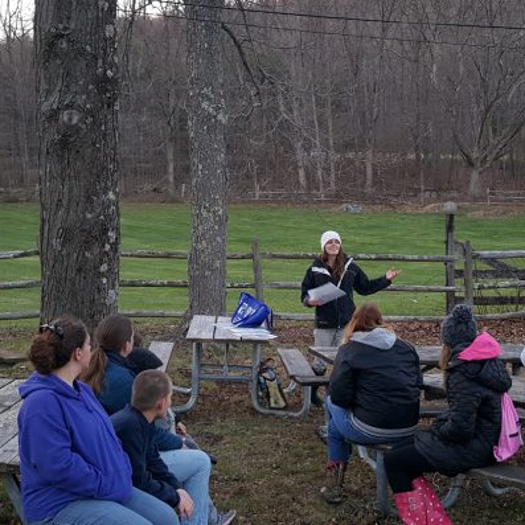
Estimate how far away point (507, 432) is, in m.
5.09
